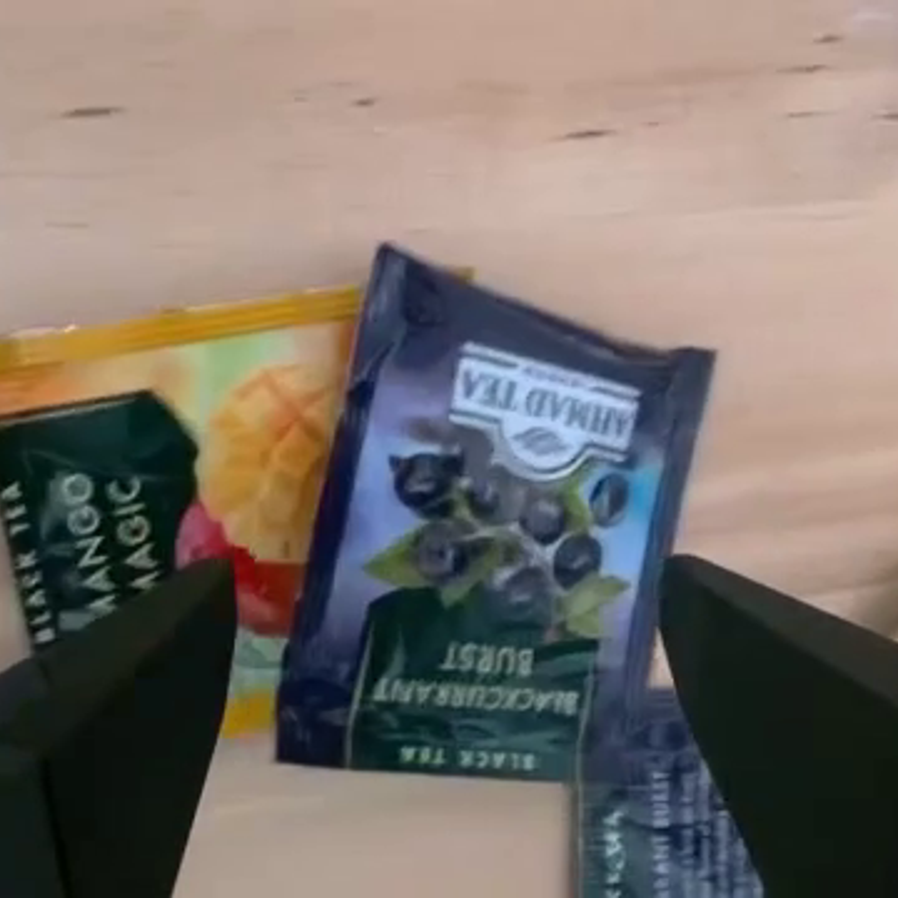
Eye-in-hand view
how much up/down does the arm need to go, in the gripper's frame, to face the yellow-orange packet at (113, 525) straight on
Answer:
up 0.4 centimetres
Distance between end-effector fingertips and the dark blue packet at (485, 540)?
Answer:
~1.9 centimetres
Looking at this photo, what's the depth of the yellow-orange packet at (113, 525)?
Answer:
~12.1 centimetres
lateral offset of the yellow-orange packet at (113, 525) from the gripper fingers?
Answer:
left 5.0 centimetres
